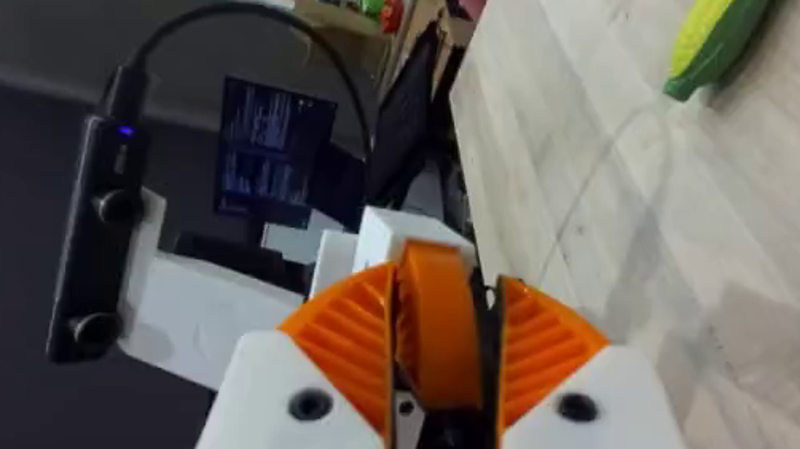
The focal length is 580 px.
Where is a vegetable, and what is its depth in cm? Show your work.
Position in the image: (725, 23)
Edge pixels: (690, 7), (749, 42)
Size in pixels = √((749 - 690)² + (42 - 7)²) = 69 px
Real size ≈ 3.5 cm
Depth = focal length · real size / size in pixels = 580 · 3.5 / 69 = 29.4 cm
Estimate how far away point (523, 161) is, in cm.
56.3
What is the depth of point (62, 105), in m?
3.085
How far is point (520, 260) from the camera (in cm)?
52.5
